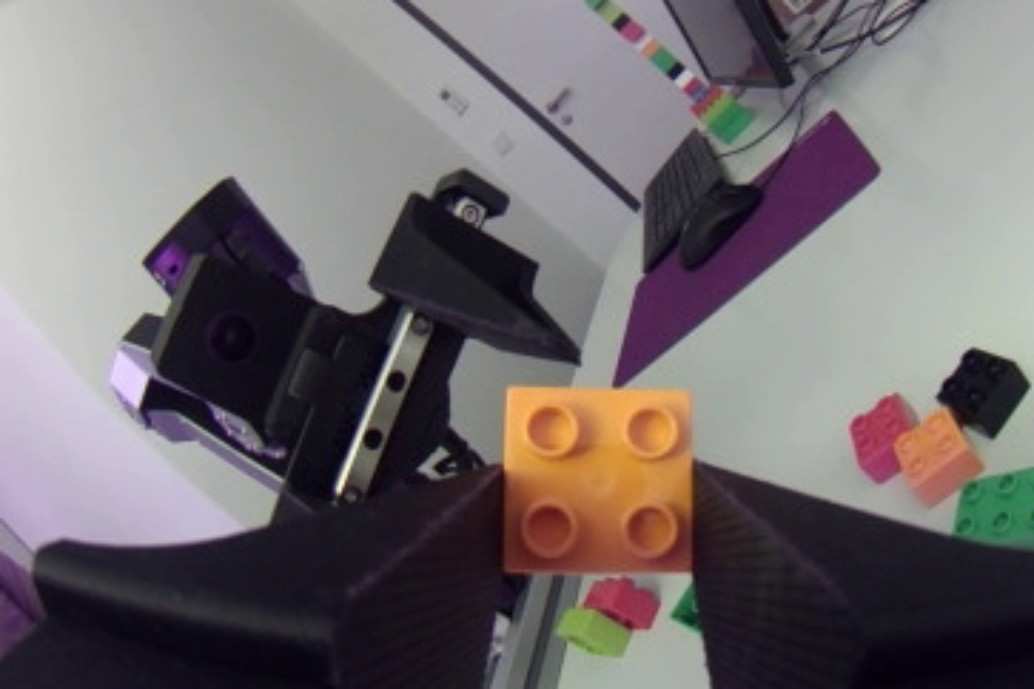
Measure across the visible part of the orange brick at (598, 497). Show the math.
Real span ≈ 3.2 cm
Edges: (598, 388), (598, 573)
Apparent span = 573 - 388 = 185 px
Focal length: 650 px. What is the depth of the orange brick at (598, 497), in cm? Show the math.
Depth = focal length * real span / apparent span = 650 * 3.2 / 185 = 11.2 cm
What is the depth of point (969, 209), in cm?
37.5
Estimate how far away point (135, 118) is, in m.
1.424
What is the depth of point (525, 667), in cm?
36.5
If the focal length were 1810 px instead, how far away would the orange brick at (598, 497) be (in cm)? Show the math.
Depth = focal length * real span / apparent span = 1810 * 3.2 / 185 = 31.3 cm
